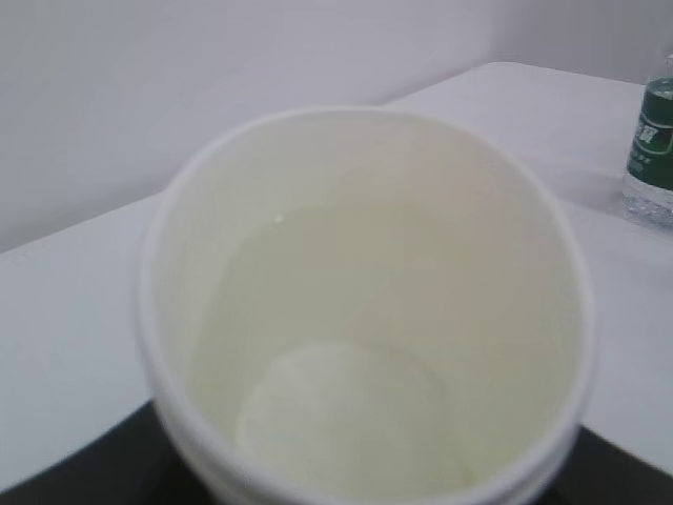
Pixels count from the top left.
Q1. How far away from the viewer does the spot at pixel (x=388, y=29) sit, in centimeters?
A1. It's 51.2 centimeters away.

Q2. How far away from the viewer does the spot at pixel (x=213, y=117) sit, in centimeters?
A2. It's 41.1 centimeters away.

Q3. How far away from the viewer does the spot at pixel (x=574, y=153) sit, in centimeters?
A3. It's 43.9 centimeters away.

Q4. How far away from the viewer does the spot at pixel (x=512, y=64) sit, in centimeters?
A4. It's 67.9 centimeters away.

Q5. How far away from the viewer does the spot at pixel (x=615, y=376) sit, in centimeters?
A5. It's 23.2 centimeters away.

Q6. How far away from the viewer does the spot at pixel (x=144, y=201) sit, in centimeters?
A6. It's 37.1 centimeters away.

